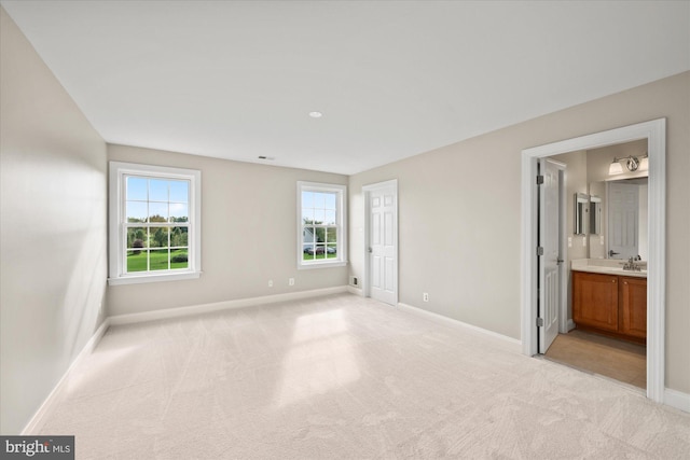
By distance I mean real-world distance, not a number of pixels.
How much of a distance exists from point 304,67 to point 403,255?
3435 millimetres

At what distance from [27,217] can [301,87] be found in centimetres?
210

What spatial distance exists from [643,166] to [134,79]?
5732 millimetres

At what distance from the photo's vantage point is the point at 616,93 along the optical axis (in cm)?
254

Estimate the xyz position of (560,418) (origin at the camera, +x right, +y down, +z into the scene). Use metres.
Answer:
(1.54, 1.35, 2.10)

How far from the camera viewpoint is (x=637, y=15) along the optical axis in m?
1.65

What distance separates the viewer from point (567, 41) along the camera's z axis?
6.15 feet

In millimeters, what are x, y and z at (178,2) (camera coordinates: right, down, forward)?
(-886, -1210, 1559)

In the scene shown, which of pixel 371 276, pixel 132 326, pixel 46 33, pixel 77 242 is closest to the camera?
pixel 46 33

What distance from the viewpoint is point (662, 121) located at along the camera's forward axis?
2270 mm

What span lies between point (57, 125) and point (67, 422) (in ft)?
7.35

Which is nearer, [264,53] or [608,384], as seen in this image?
[264,53]

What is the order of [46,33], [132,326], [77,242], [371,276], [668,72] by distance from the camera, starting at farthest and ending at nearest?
[371,276], [132,326], [77,242], [668,72], [46,33]

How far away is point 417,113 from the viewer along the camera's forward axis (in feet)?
9.99

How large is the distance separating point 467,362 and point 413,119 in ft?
8.59

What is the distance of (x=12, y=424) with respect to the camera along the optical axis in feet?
5.58

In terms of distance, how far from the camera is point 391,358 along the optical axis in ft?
10.1

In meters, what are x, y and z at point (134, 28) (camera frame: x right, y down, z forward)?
(-1.26, -1.21, 1.76)

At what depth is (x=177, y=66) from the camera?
2164 mm

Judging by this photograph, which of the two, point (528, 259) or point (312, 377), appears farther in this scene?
point (528, 259)

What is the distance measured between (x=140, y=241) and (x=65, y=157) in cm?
298

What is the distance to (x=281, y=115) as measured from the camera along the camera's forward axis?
308 cm
